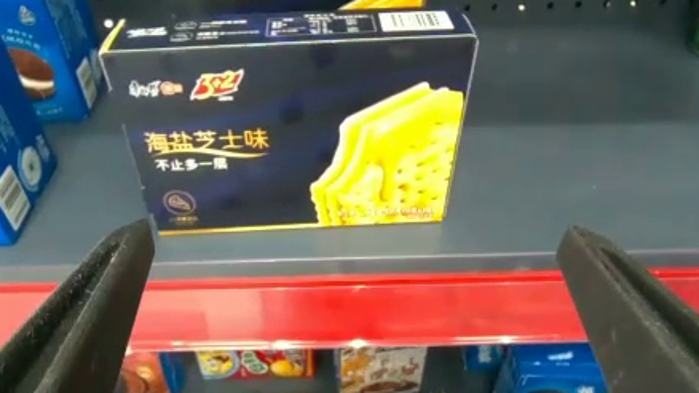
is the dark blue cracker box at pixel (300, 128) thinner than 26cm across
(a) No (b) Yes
b
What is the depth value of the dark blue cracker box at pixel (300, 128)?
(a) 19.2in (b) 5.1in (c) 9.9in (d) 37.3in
c
